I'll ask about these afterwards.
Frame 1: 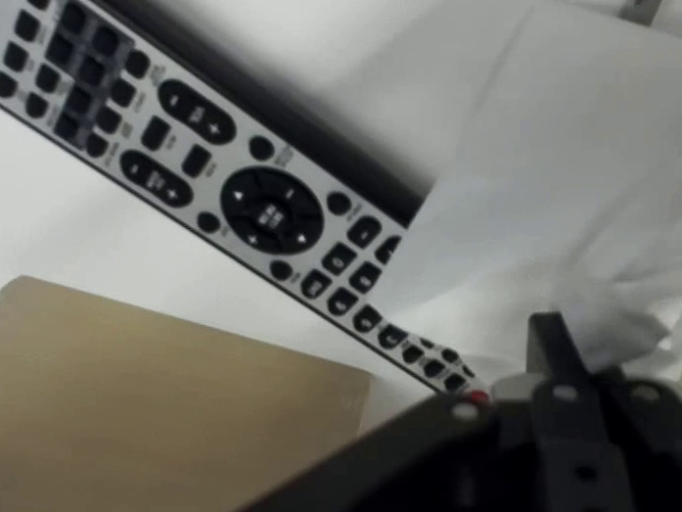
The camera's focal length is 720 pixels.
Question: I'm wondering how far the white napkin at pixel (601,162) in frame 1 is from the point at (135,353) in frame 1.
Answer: roughly 17.4 cm

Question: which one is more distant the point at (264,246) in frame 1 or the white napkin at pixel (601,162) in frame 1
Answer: the point at (264,246) in frame 1

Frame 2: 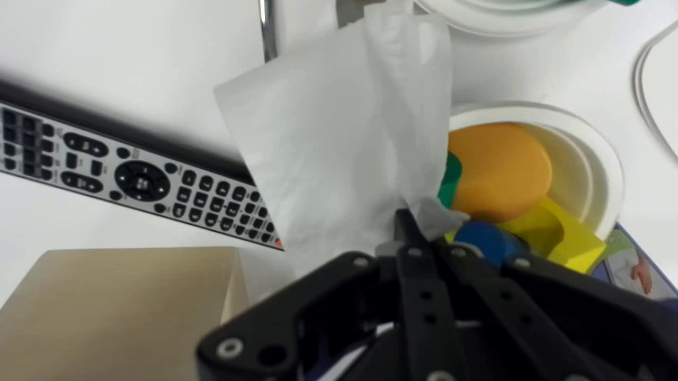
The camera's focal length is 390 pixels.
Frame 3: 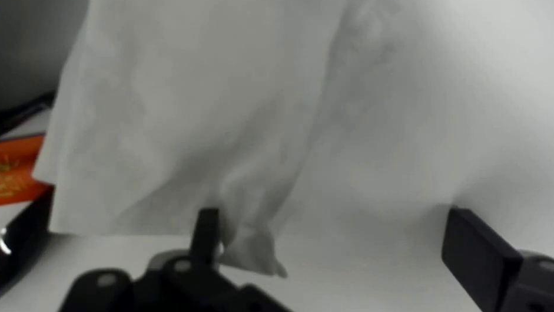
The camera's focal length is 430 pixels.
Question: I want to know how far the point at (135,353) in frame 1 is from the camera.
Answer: roughly 25.6 cm

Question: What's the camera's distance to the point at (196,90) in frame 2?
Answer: roughly 20.6 cm

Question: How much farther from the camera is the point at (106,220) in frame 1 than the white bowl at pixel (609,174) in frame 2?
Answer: 4.7 cm

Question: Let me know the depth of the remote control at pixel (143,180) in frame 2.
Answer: roughly 21.5 cm

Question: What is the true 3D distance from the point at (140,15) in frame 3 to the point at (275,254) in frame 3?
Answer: roughly 10.0 cm

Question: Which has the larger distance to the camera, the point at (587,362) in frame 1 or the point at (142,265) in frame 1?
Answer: the point at (142,265) in frame 1

